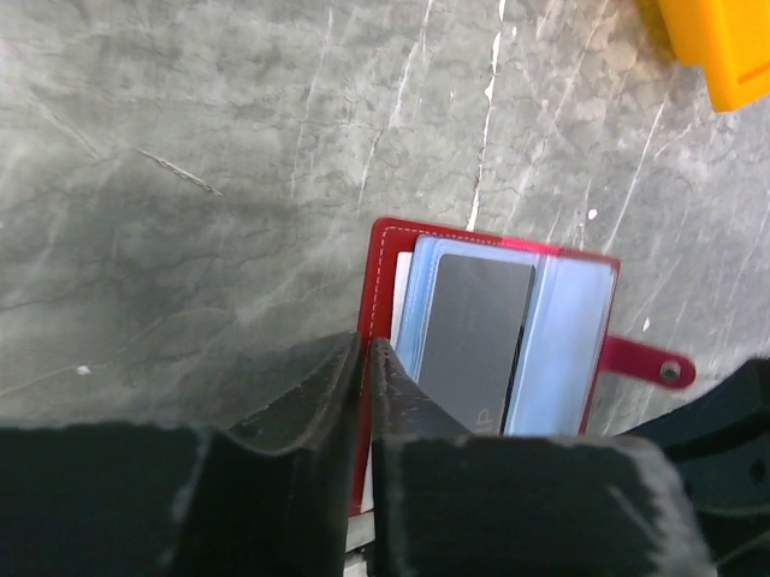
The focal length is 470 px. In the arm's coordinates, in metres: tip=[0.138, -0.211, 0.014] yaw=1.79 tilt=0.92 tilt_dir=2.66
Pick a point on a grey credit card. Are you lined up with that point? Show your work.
Grey credit card: pixel (477, 315)
Where the gripper would land if lowered straight down: (353, 342)
Offset right in the picture ≈ 0.052 m
Offset up in the picture ≈ 0.002 m
Picture right, in the arm's axes = (cos(yaw), sin(yaw)) = (cos(1.79), sin(1.79)) = (-0.217, 0.976)
Picture up, in the arm's axes = (-sin(yaw), cos(yaw)) = (-0.976, -0.217)
Move = offset right · picture right + offset up · picture up = 0.052 · (-0.217, 0.976) + 0.002 · (-0.976, -0.217) = (-0.013, 0.050) m
Goal = tip + move = (0.138, -0.211) + (-0.013, 0.050) = (0.125, -0.161) m
Distance to move = √((-0.013)² + 0.050²) = 0.052 m
Lined up (within 0.02 m)? 0.052 ≥ 0.02, so no
